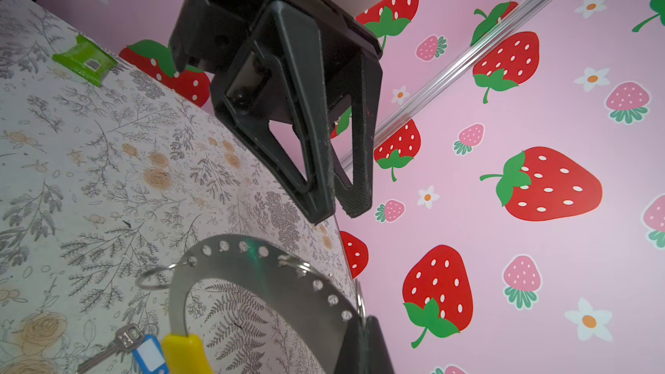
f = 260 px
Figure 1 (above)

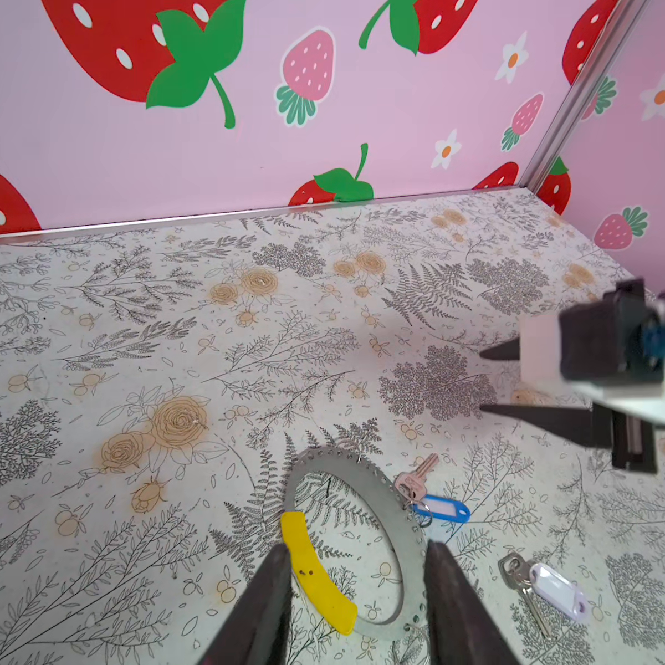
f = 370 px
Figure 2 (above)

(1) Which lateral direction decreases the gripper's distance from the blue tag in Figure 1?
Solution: Left.
